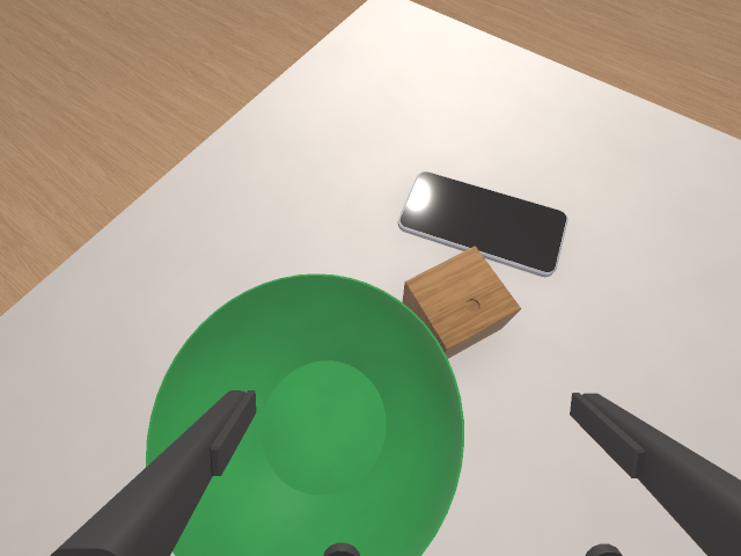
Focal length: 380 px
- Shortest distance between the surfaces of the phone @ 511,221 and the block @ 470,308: 22 millimetres
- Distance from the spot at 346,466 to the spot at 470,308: 153 millimetres
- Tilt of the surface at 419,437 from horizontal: 52°
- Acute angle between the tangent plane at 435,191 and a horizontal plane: 0°
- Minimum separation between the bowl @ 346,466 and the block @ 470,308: 12 millimetres
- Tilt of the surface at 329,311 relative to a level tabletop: 58°
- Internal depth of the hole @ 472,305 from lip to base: 3 millimetres
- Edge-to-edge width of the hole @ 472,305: 10 millimetres
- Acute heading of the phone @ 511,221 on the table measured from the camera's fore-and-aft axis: 63°
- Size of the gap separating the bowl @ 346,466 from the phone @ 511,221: 108 millimetres
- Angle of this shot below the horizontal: 66°
